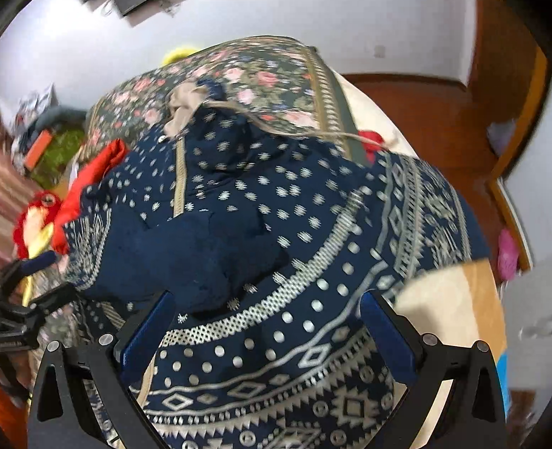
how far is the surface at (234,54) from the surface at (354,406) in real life 632 millimetres
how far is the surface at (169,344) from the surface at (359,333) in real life 159 millimetres
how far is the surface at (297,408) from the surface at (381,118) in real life 432 millimetres
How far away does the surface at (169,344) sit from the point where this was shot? 154 millimetres
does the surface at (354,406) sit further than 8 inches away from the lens no
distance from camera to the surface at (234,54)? 403 millimetres
